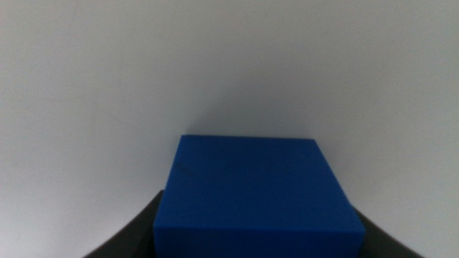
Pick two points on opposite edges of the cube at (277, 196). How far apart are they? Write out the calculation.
True size ≈ 5.8 cm
Edge pixels: (162, 196), (346, 196)
Size in pixels = 346 - 162 = 184 px
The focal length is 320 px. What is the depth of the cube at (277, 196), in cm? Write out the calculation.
Depth = focal length * true size / size in pixels = 320 * 5.8 / 184 = 10.1 cm
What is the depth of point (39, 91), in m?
0.144
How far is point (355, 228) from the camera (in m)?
0.089
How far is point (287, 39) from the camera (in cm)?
13.3
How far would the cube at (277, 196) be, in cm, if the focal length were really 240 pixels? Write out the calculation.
Depth = focal length * true size / size in pixels = 240 * 5.8 / 184 = 7.6 cm
